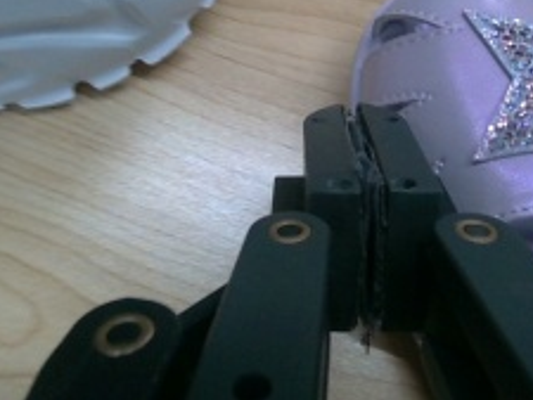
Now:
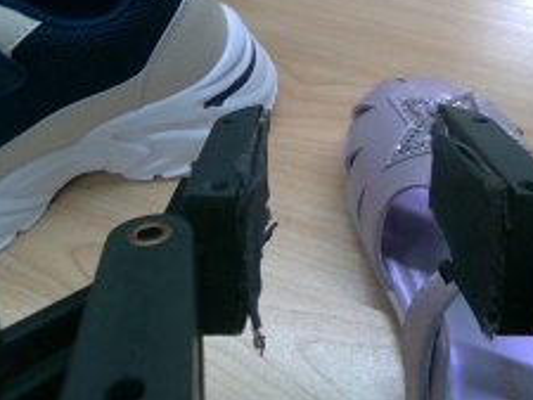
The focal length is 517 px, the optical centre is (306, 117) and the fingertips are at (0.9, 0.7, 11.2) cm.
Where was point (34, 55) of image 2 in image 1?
out of view
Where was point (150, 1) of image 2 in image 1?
out of view
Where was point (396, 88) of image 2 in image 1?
out of view
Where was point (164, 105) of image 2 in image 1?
out of view
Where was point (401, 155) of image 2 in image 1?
[509, 144]
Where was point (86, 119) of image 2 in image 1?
out of view
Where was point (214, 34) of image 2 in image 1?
out of view
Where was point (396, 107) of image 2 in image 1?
[483, 37]
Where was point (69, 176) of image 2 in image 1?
out of view
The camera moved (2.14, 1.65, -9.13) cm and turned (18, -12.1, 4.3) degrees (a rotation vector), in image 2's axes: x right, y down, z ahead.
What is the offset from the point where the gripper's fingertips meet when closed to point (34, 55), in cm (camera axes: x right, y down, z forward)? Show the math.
In image 1: out of view, so can't triangulate
Depth ≈ 16.8 cm
Right of the camera = (x - centre x) × depth / focal length = (34 - 306) × 16.8 / 517 = -8.8 cm
Down from the camera = (y - centre y) × depth / focal length = (55 - 117) × 16.8 / 517 = -2.0 cm
Offset = (right, down, depth) - fingertips = (-8.8, -2.0, 16.8) - (0.9, 0.7, 11.2) = (-9.7, -2.7, 5.6) cm
Would closing now pinch that exact spot? no
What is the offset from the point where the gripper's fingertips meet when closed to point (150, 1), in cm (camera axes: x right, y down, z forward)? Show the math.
In image 1: out of view, so can't triangulate
Depth ≈ 17.9 cm
Right of the camera = (x - centre x) × depth / focal length = (150 - 306) × 17.9 / 517 = -5.4 cm
Down from the camera = (y - centre y) × depth / focal length = (1 - 117) × 17.9 / 517 = -4.0 cm
Offset = (right, down, depth) - fingertips = (-5.4, -4.0, 17.9) - (0.9, 0.7, 11.2) = (-6.3, -4.7, 6.7) cm
Would closing now pinch that exact spot? no
